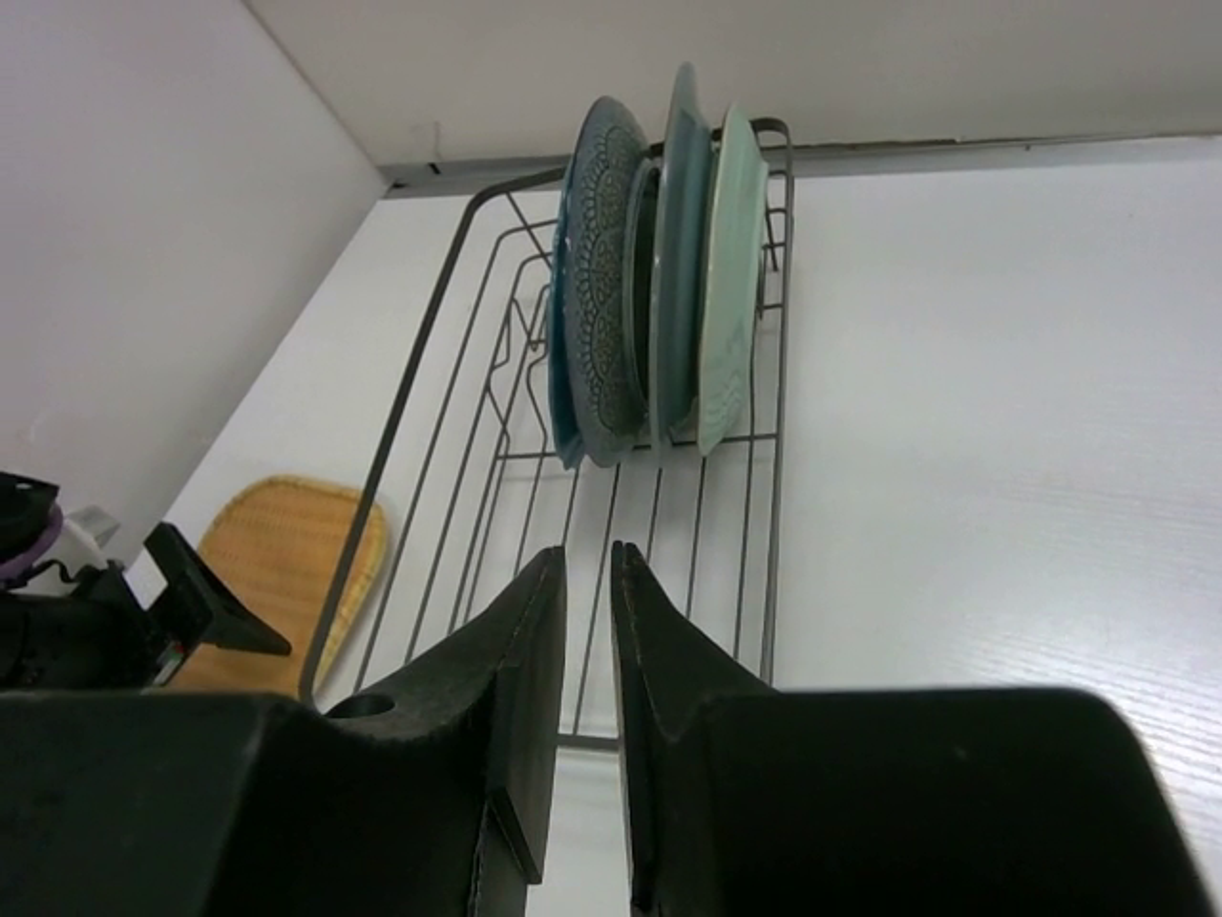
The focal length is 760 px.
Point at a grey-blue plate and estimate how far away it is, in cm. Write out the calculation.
Location: (608, 409)
Edges: (602, 465), (605, 98)
Size in the image = √((605 - 602)² + (465 - 98)²) = 367 px
Actual size ≈ 19.3 cm
Depth = focal length · actual size / size in the image = 760 · 19.3 / 367 = 40.0 cm
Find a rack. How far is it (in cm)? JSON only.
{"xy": [493, 497], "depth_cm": 56.0}
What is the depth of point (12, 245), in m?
0.62
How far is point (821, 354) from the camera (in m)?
0.52
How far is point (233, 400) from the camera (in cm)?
79.8
